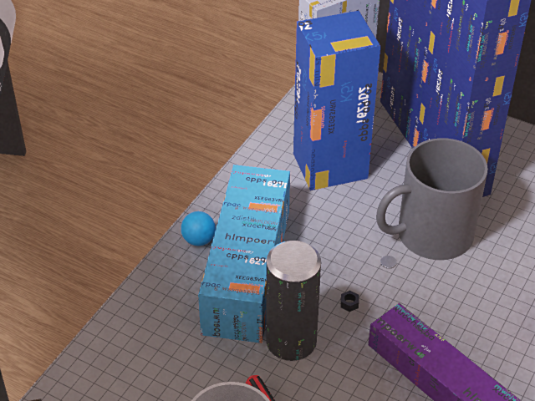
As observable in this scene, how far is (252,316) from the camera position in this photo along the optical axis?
1128 millimetres

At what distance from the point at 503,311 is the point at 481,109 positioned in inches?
8.68

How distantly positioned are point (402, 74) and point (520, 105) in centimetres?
34.3

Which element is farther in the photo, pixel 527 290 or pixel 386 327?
pixel 527 290

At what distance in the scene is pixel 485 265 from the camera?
4.060ft

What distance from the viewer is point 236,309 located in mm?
1125

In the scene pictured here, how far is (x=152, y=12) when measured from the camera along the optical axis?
285.2 cm

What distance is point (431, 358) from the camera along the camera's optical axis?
43.29 inches

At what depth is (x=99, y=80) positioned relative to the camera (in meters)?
2.65

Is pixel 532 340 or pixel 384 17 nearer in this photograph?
pixel 532 340

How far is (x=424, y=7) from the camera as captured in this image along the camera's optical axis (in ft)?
4.07

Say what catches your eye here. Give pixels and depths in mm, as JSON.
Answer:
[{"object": "nut", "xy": [349, 305], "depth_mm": 1182}, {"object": "mug", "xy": [435, 210], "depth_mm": 1190}]

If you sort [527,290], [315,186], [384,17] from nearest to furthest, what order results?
1. [527,290]
2. [315,186]
3. [384,17]

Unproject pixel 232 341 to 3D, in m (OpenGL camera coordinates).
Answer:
(-0.037, -0.148, -1.160)

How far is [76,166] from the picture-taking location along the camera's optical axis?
2.44 meters

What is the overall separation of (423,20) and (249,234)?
0.32 meters

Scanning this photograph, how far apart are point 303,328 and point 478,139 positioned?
12.31 inches

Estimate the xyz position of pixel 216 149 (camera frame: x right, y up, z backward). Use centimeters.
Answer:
(-11.4, 11.6, -248.3)
